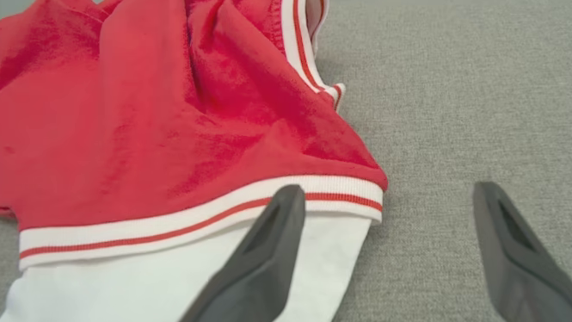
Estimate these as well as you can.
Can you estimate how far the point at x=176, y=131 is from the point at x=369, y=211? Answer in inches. Approx. 4.4 in
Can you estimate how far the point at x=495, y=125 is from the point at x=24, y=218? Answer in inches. Approx. 9.2 in
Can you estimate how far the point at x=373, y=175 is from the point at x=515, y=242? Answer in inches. Approx. 4.0 in
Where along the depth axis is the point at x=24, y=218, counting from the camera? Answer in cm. Approx. 21.6 cm
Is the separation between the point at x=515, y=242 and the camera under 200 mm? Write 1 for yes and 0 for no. 1
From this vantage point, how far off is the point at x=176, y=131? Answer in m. Approx. 0.230 m
